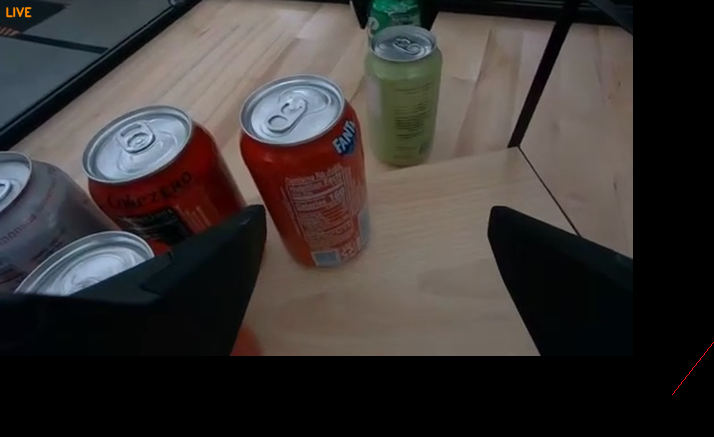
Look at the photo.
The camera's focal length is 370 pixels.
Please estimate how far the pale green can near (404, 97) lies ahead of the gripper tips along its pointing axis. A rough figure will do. 20 cm
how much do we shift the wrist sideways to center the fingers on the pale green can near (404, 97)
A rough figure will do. right 4 cm
